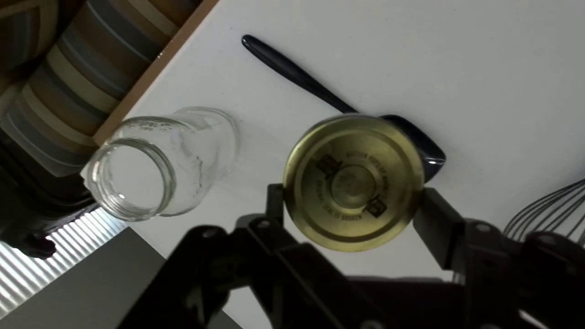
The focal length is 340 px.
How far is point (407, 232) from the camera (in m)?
0.402
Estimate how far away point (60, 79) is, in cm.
44.7
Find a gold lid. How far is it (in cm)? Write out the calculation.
Position in the image: (354, 177)
Endpoints: (338, 250), (366, 115)
Apparent span = sqrt((366 - 338)^2 + (250 - 115)^2) = 138 px
Actual span ≈ 6.6 cm
Distance = focal length * actual span / apparent span = 340 * 6.6 / 138 = 16.3 cm
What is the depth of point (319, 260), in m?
0.095
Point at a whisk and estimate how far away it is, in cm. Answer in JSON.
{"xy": [553, 214], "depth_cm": 37.8}
